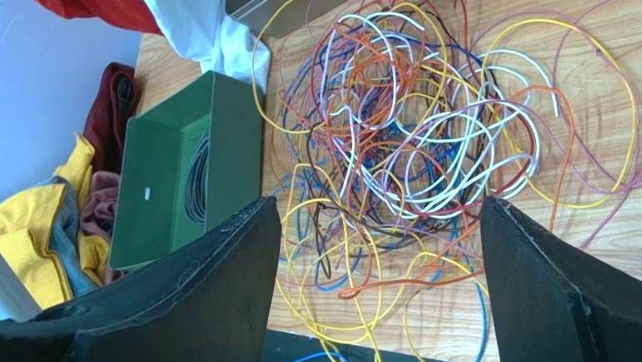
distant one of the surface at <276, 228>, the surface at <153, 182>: the surface at <153, 182>
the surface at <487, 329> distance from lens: 328 mm
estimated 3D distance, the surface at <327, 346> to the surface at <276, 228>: 316 mm
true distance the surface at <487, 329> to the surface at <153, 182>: 480 mm
